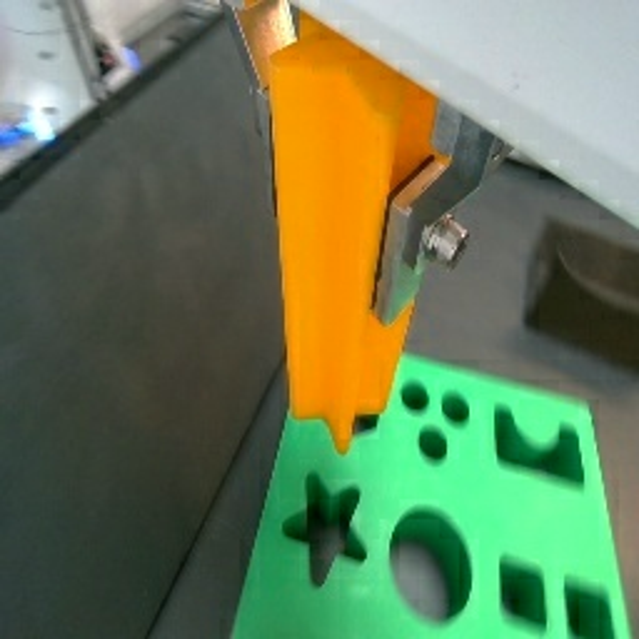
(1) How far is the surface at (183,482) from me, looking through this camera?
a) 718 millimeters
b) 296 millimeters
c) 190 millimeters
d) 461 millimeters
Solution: b
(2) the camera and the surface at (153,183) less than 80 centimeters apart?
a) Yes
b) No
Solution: a
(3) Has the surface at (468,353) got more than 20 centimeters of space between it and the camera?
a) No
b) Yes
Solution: b
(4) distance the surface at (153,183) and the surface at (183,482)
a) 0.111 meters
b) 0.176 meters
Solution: b
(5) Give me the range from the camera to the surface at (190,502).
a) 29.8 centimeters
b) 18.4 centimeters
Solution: a
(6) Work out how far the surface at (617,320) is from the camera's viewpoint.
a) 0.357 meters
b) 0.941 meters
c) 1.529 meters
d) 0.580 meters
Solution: a
